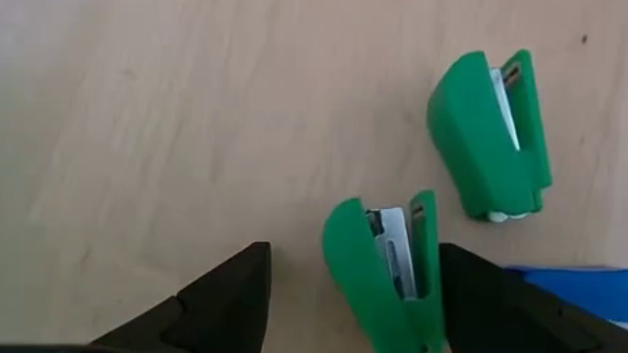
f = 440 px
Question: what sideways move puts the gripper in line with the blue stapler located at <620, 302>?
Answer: right: 5.6 centimeters

